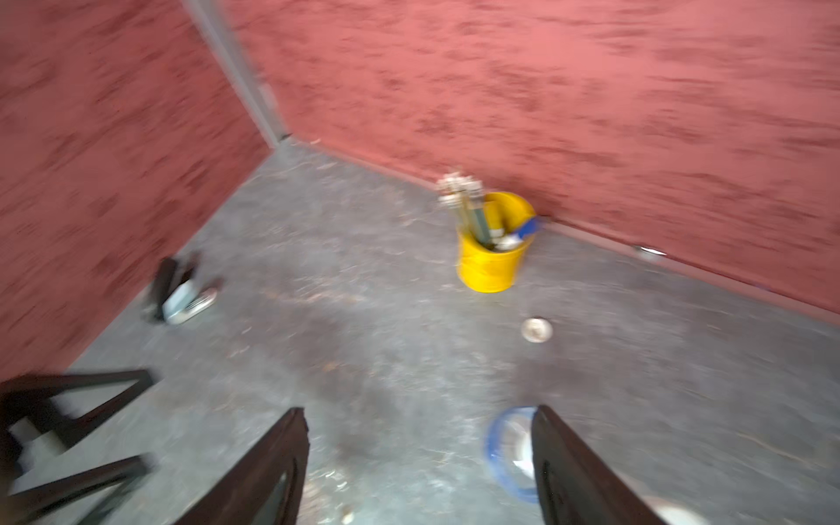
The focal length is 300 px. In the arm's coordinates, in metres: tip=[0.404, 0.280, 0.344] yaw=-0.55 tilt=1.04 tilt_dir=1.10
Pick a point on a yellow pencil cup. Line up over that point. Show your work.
Yellow pencil cup: pixel (485, 268)
Where the gripper would land: (448, 452)
Offset right in the picture ≈ 0.062 m
Offset up in the picture ≈ 0.197 m
Picture right, in the arm's axes = (cos(yaw), sin(yaw)) = (cos(-0.55), sin(-0.55)) = (0.853, -0.523)
Picture up, in the arm's axes = (-sin(yaw), cos(yaw)) = (0.523, 0.853)
Move = offset right × picture right + offset up × picture up = 0.062 × (0.853, -0.523) + 0.197 × (0.523, 0.853) = (0.156, 0.136) m
Goal = tip + move = (0.404, 0.280) + (0.156, 0.136) = (0.560, 0.416) m
Distance to move = √(0.156² + 0.136²) = 0.207 m
Lined up to begin with (within 0.02 m)? 0.207 ≥ 0.02, so no
